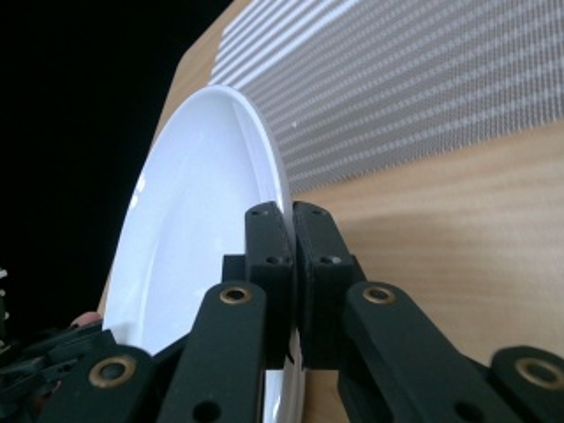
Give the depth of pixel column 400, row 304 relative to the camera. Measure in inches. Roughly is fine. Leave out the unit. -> 3
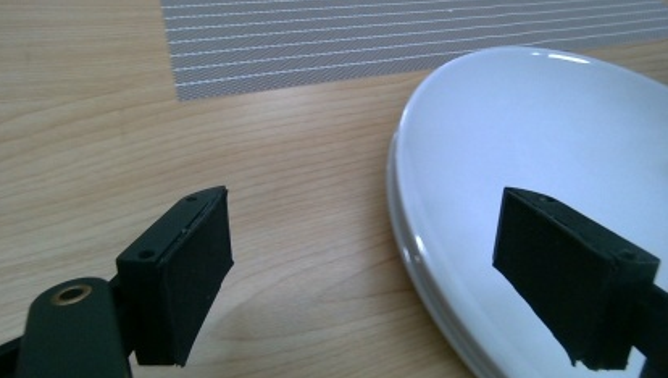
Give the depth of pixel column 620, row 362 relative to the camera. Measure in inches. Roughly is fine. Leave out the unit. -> 3
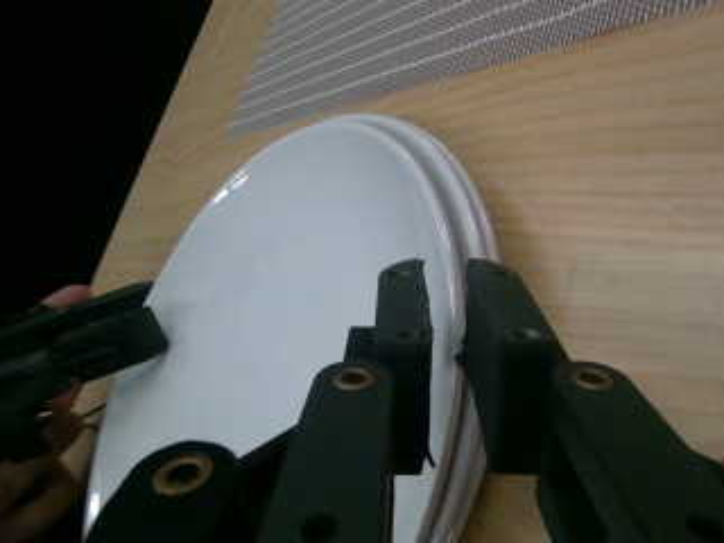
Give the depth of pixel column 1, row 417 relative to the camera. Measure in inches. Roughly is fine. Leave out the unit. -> 8
